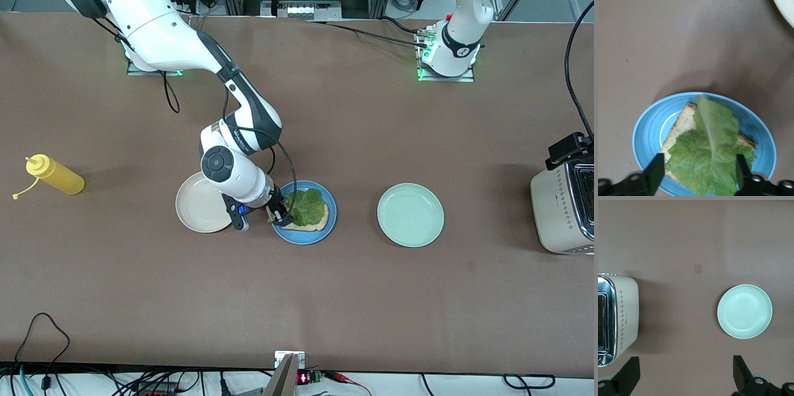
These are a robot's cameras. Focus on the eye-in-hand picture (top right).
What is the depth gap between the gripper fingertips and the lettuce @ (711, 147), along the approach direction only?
43 millimeters.
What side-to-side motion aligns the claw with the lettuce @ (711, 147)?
Right: 10 millimeters.
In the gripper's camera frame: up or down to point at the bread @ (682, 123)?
Up.
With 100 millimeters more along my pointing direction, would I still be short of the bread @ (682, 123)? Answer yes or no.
No.
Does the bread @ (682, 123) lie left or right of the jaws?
Left.
